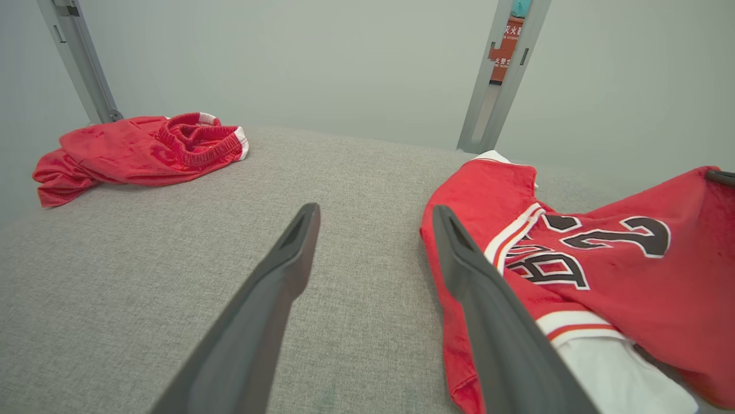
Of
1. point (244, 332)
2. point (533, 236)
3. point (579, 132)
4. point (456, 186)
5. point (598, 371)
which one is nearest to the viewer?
point (244, 332)

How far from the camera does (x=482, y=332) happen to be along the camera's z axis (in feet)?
0.218

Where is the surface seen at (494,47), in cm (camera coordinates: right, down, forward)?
(28.0, -33.2, 61.3)

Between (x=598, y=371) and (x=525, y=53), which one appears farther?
(x=525, y=53)

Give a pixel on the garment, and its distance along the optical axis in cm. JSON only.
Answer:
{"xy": [620, 270], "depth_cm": 20.7}

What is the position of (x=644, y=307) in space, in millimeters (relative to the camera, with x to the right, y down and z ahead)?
(199, 79, 193)

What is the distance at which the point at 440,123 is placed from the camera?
724mm

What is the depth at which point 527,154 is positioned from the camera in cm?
74.3

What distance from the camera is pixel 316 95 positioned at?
71.0 centimetres

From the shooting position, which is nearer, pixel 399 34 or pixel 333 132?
pixel 399 34

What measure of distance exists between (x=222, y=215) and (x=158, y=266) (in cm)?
6.9

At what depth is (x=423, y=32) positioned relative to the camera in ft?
2.000

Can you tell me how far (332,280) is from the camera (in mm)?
224

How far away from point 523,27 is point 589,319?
0.624m

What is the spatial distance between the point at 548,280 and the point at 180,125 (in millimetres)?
403

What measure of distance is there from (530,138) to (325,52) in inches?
21.78

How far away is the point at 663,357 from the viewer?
181mm

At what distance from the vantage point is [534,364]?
5.4 centimetres
